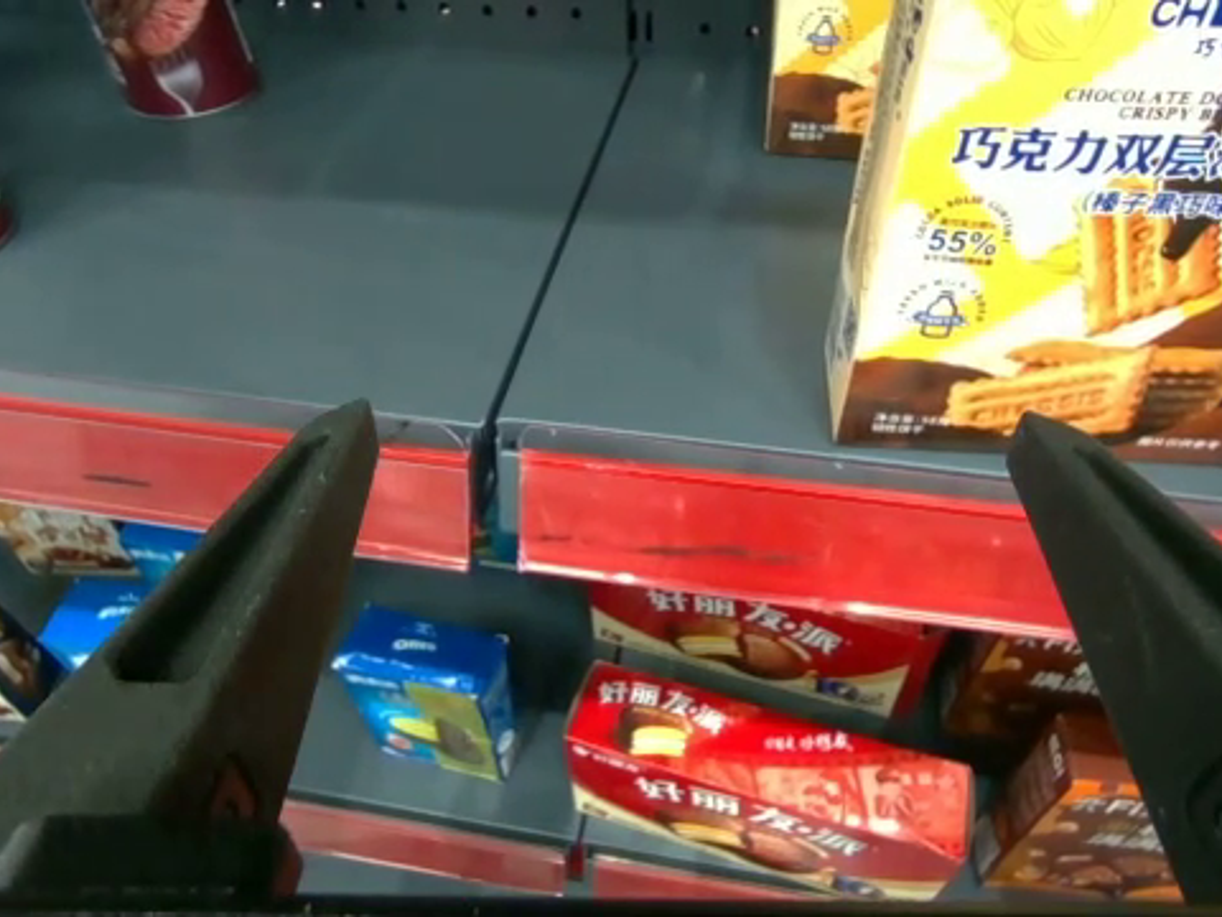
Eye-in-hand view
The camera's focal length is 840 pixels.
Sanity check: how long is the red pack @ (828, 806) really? 24.1 cm
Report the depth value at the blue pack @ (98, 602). 54.9 cm
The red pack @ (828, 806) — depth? 49.1 cm
